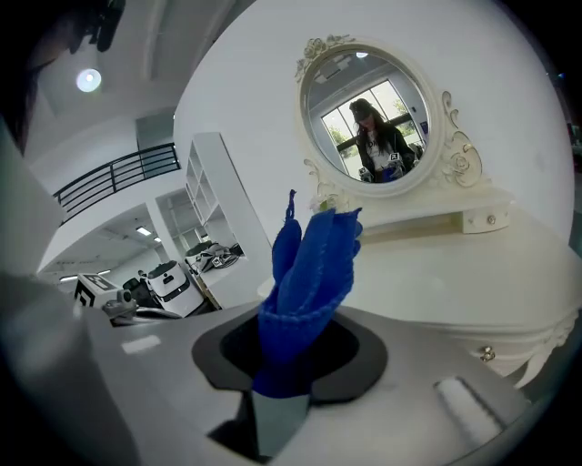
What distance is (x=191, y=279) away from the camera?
1.994 meters

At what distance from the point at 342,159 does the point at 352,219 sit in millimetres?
552

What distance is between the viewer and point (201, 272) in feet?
4.023

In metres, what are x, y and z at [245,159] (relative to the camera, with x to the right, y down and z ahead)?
(-0.353, -0.551, 0.946)

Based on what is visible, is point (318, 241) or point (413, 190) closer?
point (318, 241)

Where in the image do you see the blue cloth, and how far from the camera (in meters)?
(309, 265), 0.075 meters

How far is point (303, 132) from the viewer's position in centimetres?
51.9

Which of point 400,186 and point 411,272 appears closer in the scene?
point 411,272

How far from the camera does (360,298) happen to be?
282mm

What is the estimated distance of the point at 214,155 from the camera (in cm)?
96.2

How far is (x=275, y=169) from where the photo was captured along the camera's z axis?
0.804 metres

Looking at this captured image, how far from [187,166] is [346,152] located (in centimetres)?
156.1

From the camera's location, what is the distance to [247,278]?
1024 millimetres

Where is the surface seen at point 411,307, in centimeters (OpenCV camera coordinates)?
(22.9, 14.4, 19.3)

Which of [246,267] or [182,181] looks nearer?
[246,267]

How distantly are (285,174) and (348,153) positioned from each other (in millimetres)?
383

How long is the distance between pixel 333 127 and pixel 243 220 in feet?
2.919

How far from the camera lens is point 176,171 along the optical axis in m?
2.393
